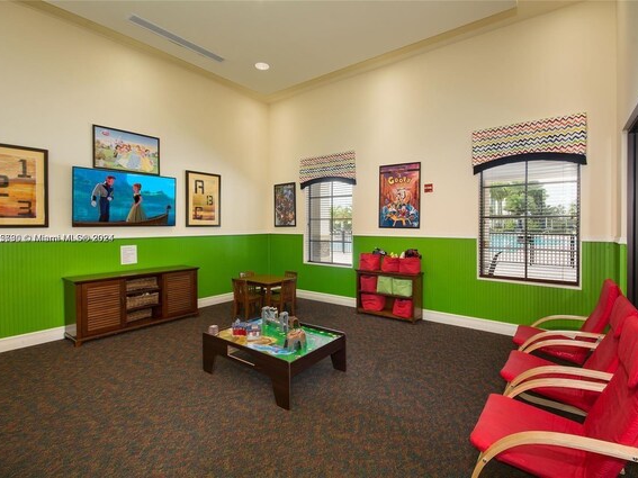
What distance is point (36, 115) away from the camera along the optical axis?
412cm

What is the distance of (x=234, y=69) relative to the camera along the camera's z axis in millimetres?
5430

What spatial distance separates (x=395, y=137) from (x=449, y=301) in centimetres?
268

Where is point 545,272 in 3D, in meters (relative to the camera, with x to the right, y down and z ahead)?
(2.85, 0.43, 4.14)

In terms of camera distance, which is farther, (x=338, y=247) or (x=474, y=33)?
(x=338, y=247)

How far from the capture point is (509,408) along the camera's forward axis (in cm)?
191

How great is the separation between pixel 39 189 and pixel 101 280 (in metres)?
1.30

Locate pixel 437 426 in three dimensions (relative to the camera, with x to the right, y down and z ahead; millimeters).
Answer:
(863, 1370, 2418)

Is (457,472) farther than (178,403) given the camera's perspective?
No

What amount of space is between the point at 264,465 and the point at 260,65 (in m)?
5.25

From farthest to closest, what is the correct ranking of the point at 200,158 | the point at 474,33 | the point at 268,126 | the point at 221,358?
1. the point at 268,126
2. the point at 200,158
3. the point at 474,33
4. the point at 221,358

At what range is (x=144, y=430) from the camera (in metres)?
2.45

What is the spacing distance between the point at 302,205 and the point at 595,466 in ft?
18.3

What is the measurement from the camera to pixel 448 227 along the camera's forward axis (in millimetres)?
4827

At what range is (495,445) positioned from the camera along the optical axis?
1.54 m

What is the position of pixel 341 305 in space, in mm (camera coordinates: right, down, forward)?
(405, 1178, 5947)

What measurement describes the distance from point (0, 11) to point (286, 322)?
4.68 metres

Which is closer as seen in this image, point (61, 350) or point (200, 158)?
point (61, 350)

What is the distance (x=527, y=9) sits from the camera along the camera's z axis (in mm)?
4035

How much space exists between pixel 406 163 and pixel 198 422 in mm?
4324

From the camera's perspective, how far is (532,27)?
4136 millimetres

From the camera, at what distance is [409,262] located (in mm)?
4931

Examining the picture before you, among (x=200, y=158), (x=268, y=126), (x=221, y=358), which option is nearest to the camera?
(x=221, y=358)
